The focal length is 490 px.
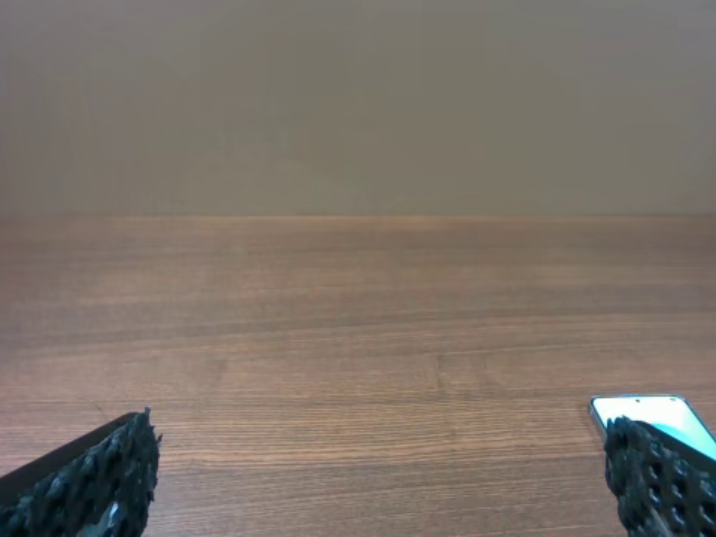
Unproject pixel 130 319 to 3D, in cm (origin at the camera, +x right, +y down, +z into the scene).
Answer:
(-19.6, 4.5, 43.1)

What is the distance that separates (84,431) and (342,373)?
17.4cm

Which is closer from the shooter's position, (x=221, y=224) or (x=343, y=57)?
(x=343, y=57)

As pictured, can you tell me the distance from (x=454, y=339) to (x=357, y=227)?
0.780ft

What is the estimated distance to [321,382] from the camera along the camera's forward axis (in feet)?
1.18

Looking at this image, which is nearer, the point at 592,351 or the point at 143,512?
the point at 143,512

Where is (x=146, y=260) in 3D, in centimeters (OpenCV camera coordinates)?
(-22.1, -0.9, 52.5)

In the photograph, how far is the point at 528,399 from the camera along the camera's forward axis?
1.125ft

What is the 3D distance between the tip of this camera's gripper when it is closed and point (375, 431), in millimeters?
236

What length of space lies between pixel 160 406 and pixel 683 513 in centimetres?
33.3

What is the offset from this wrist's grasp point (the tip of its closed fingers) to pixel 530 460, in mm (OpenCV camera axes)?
(103, 87, 201)

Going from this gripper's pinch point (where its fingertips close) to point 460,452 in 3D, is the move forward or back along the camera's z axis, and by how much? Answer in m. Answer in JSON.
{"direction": "forward", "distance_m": 0.207}

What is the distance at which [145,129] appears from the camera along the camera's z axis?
0.57 metres

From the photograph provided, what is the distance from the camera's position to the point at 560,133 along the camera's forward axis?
58.7cm

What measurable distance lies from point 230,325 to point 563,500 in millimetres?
287

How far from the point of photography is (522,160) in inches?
23.76

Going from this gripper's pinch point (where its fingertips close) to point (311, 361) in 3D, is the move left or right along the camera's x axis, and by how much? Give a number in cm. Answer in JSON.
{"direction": "left", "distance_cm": 4.2}

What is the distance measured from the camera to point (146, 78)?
21.49 inches

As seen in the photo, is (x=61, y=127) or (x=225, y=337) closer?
(x=225, y=337)

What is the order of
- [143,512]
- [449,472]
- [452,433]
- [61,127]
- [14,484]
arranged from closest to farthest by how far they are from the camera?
[14,484]
[143,512]
[449,472]
[452,433]
[61,127]

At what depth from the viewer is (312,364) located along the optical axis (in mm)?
379

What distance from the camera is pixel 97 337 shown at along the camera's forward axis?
410mm

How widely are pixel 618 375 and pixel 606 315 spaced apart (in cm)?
8.5

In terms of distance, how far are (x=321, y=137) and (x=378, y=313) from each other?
0.831 ft

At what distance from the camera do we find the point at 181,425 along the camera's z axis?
12.85 inches

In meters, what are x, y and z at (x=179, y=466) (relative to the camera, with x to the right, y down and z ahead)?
(-0.107, 0.119, 0.298)

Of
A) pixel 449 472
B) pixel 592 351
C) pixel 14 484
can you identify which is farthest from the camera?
pixel 592 351
